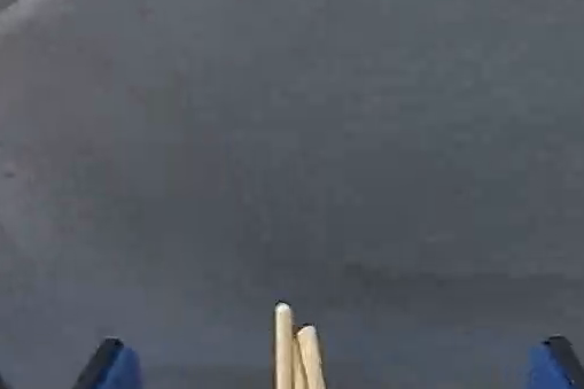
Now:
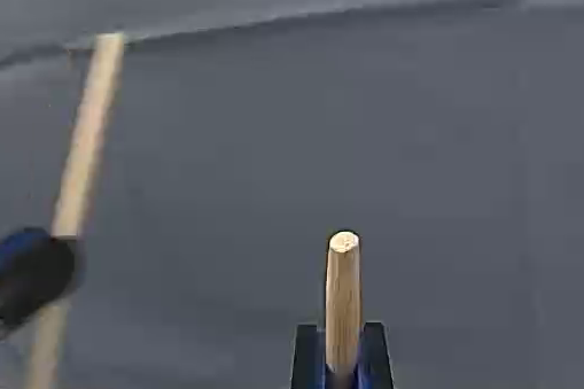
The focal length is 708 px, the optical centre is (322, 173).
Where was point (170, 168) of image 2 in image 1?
[220, 74]
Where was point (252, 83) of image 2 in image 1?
out of view
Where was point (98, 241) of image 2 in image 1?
[154, 191]
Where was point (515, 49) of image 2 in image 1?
out of view
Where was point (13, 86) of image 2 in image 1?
[61, 0]
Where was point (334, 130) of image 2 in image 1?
out of view
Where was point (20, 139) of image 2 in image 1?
[69, 64]
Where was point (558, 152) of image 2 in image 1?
out of view
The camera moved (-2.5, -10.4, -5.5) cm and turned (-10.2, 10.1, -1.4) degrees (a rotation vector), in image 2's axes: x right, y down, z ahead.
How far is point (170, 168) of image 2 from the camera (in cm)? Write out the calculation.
Match in image 1: (220, 74)
Lens distortion: small
Corrected for the turn = (220, 74) rotated by (10.2, -10.1, 1.4) degrees = (84, -71)
Disparity in y = -71 - 168 = -239 px
Pixels from centre = -71 - 173 = -244 px
Depth = (focal length * move down - pixels from centre * move ahead) / disparity = (708 * (-10.4) - (-244) * (-5.5)) / (-239) = (-7363.2 - 1342) / (-239) = -8705.2 / (-239) = 36.4 cm
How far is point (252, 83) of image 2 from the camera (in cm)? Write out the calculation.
Match in image 1: out of view, so can't triangulate
Depth ~ 31.9 cm
